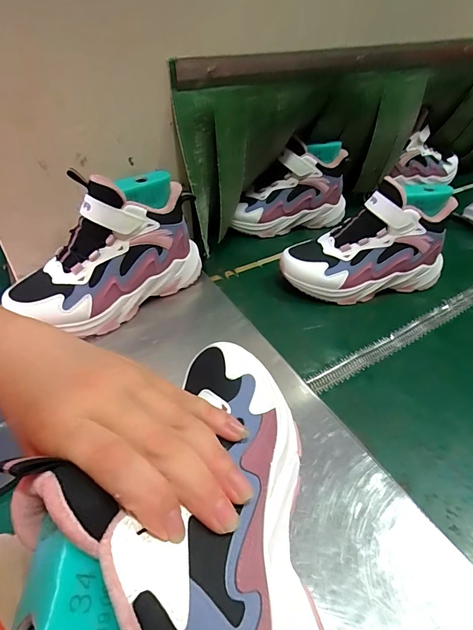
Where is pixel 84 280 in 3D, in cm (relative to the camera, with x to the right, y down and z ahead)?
(-16.5, -3.8, 41.1)

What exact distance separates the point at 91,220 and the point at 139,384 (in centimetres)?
27.0

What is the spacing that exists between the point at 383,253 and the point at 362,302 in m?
0.072

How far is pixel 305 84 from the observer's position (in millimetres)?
501

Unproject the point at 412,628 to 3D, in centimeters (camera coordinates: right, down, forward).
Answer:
(10.8, 19.3, 23.3)

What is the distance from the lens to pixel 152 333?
0.490 m

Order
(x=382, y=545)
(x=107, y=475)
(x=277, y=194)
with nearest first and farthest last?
1. (x=107, y=475)
2. (x=382, y=545)
3. (x=277, y=194)

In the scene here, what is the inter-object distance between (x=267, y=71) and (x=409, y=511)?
50.1 centimetres

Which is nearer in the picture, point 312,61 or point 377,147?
point 312,61

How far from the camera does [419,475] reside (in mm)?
339

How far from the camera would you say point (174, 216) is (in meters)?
0.453

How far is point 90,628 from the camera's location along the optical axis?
0.137 meters

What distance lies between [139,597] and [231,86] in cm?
49.8

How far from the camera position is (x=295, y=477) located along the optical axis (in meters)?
0.239

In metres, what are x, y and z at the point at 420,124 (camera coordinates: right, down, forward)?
(0.351, -0.364, 0.722)

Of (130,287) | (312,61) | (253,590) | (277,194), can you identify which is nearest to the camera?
(253,590)

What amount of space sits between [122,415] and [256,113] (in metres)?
0.448

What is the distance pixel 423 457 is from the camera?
35.2cm

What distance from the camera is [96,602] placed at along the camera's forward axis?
142 mm

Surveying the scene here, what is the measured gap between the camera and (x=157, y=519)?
0.500ft

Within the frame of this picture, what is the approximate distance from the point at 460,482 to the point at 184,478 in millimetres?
292

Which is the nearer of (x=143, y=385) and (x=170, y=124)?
(x=143, y=385)

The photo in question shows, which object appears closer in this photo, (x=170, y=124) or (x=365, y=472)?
(x=365, y=472)
